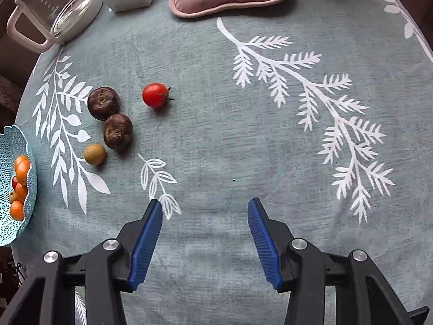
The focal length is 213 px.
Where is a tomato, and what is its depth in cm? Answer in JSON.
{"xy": [155, 95], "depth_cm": 21.1}
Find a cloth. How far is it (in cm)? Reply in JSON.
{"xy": [241, 146], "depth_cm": 19.0}
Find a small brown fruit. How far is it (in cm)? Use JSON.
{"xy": [94, 154], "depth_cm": 22.1}
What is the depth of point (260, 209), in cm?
10.6
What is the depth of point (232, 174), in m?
0.187
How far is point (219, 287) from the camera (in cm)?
16.2
